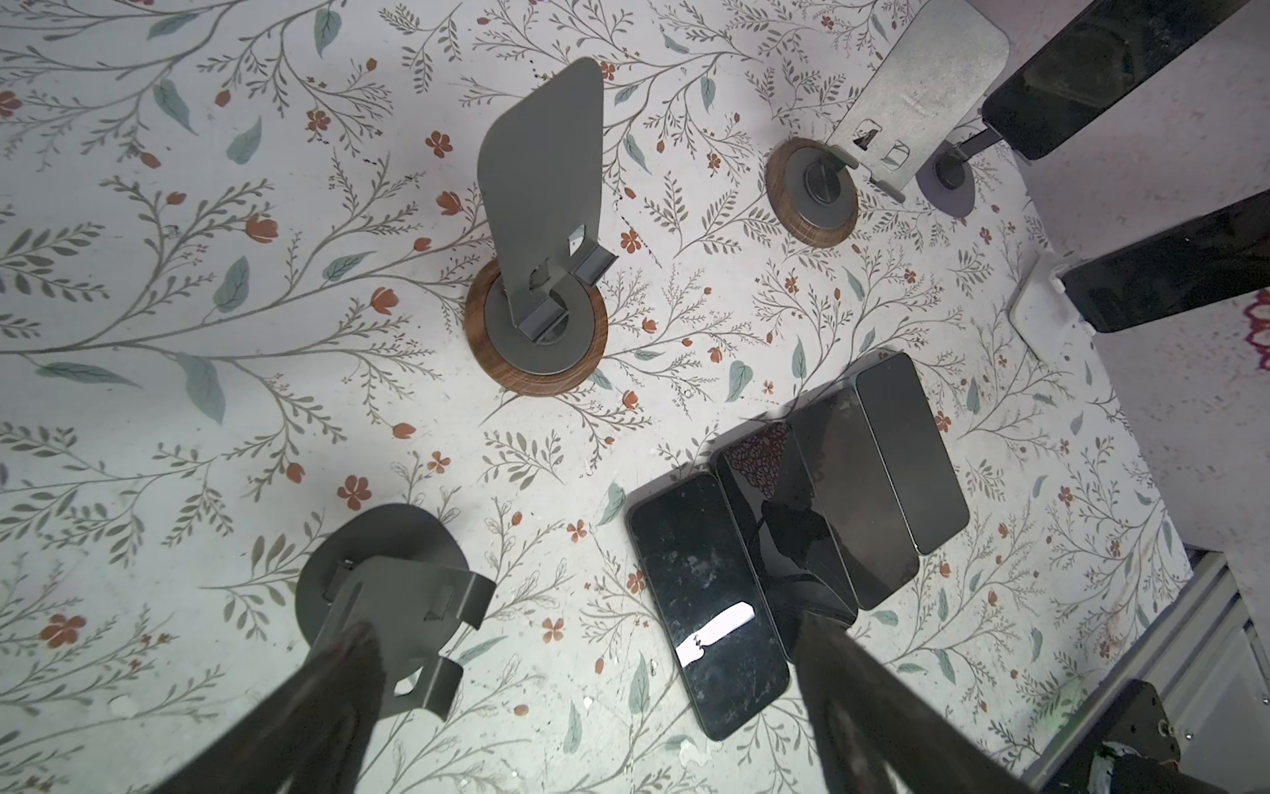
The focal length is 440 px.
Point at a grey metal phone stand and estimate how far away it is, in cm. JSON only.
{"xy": [536, 318], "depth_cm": 22.7}
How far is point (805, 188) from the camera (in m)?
0.373
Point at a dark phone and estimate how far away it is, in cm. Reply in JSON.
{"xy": [685, 538], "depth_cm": 29.0}
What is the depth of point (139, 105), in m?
0.246
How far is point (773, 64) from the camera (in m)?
0.403
